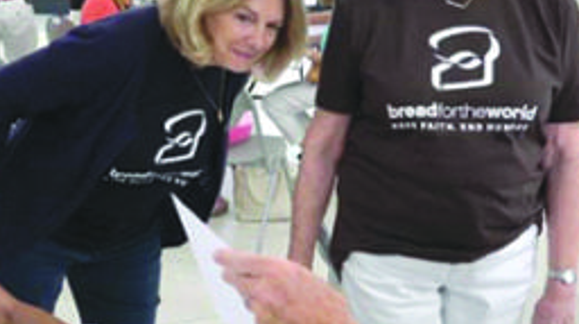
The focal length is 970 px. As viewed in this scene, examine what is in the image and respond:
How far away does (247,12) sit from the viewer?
1851 millimetres

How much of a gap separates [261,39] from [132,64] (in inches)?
10.1

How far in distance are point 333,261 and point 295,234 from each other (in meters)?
0.09

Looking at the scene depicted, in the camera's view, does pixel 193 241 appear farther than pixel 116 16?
No

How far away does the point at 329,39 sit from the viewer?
1.78 meters

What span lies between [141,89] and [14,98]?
25 cm

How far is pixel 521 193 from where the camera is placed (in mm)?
1813

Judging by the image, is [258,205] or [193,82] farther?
[258,205]

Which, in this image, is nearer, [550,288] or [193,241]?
[193,241]

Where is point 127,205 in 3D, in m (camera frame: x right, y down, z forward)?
(-0.34, 0.09, 1.99)

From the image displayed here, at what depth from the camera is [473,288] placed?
1.79 meters

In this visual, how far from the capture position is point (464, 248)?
69.6 inches

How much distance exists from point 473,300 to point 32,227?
0.86 metres

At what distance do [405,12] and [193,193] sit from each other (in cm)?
62

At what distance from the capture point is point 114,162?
1.89 meters

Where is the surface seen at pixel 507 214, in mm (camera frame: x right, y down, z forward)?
(382, 92, 1787)

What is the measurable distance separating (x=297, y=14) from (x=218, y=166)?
0.37m

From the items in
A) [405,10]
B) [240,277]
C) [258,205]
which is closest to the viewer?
[240,277]

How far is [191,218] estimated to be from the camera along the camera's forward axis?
1.33 m

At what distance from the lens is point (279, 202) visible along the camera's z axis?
504cm

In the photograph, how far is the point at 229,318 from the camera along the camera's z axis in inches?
50.4

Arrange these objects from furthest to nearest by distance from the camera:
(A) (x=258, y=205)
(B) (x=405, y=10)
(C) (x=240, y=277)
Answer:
(A) (x=258, y=205)
(B) (x=405, y=10)
(C) (x=240, y=277)

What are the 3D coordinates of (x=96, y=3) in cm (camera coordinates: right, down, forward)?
(-93, -76, 461)
